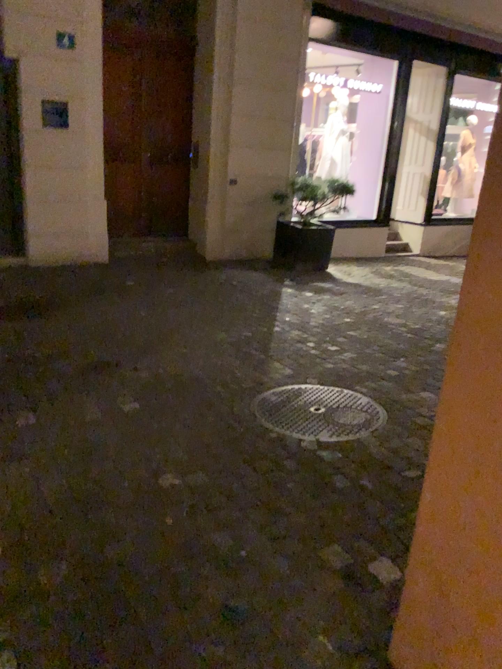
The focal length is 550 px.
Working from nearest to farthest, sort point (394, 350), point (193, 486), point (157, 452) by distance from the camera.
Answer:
point (193, 486), point (157, 452), point (394, 350)

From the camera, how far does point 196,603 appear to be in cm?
158

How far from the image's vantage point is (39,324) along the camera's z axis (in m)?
4.37

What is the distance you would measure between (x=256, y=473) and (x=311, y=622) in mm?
805

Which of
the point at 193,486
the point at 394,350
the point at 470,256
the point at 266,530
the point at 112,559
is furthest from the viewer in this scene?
the point at 394,350

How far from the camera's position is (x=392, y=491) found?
217 cm

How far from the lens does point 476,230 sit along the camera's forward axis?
1.07 m

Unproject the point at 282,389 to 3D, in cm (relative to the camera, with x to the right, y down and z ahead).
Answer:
(19, 36, 317)

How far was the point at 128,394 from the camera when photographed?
303 cm

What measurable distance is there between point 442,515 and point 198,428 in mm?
1595

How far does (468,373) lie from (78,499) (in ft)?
5.05

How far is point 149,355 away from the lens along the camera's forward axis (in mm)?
3672

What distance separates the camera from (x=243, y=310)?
4.89 m

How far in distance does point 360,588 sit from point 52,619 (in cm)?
89

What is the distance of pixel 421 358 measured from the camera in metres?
3.81

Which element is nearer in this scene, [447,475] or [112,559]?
[447,475]

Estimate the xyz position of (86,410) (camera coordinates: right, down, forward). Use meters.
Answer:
(-0.84, 0.43, 2.82)

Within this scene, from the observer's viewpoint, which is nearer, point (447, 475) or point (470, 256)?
point (470, 256)

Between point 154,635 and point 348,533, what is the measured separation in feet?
2.48

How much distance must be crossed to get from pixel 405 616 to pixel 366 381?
2009 millimetres

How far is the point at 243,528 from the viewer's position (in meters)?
1.93

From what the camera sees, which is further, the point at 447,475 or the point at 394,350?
the point at 394,350

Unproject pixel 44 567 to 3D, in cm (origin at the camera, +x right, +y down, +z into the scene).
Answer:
(-64, 75, 171)
